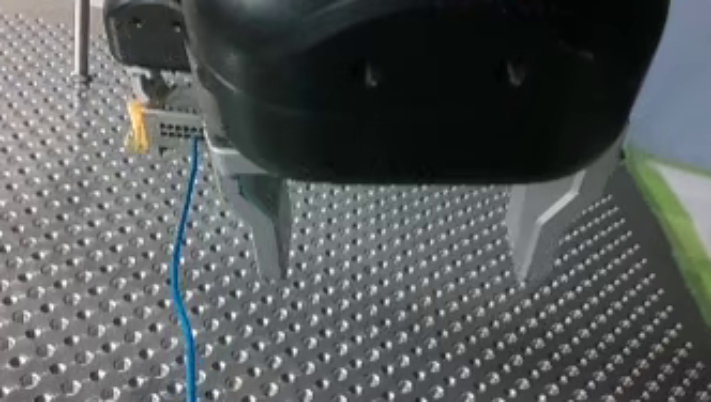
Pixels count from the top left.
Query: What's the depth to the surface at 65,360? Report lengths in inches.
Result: 13.5
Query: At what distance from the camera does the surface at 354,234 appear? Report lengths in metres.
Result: 0.502
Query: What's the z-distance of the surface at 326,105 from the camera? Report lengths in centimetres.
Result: 8.3
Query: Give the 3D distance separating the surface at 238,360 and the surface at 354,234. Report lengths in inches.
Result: 6.2
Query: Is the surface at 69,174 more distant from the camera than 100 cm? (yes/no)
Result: No.
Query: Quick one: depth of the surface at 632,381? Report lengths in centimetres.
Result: 44.9
